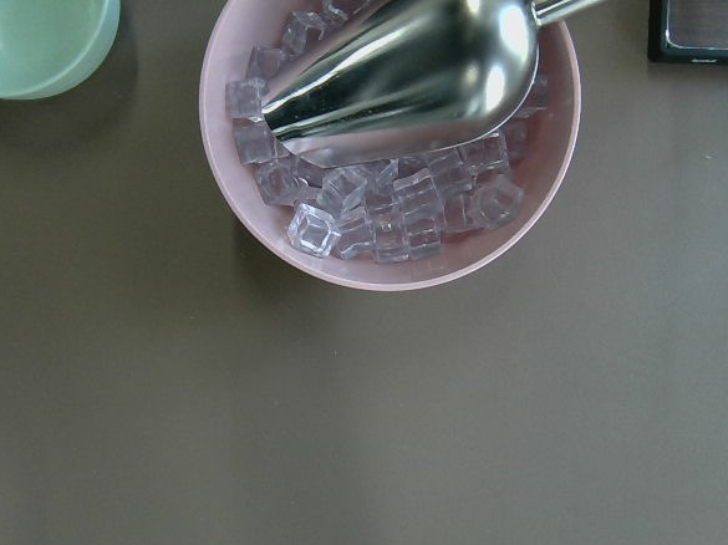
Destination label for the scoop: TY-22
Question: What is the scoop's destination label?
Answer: The scoop's destination label is TY-22.

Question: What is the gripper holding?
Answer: No gripper is visible

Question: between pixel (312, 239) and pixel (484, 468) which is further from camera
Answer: pixel (484, 468)

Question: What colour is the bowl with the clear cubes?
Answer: The bowl with the clear cubes is pink.

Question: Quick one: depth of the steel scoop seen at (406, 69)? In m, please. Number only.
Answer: 0.296

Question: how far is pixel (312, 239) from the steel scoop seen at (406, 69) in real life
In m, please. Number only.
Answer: 0.106

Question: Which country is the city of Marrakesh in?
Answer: Marrakesh is in Morocco.

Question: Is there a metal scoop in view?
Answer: Yes, a shiny metal scoop is in view.

